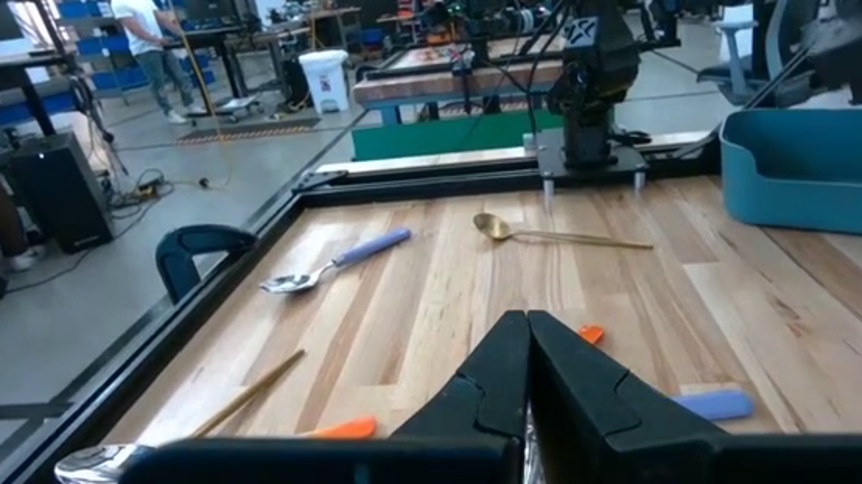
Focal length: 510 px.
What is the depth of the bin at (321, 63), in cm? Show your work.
Real size ≈ 57.3 cm
Edge pixels: (323, 52), (330, 111)
Size in pixels = sqrt((330 - 323)^2 + (111 - 52)^2) = 59 px
Depth = focal length * real size / size in pixels = 510 * 57.3 / 59 = 495.3 cm
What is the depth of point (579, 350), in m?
0.08
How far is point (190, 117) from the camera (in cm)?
506.2
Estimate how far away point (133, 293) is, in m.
2.44
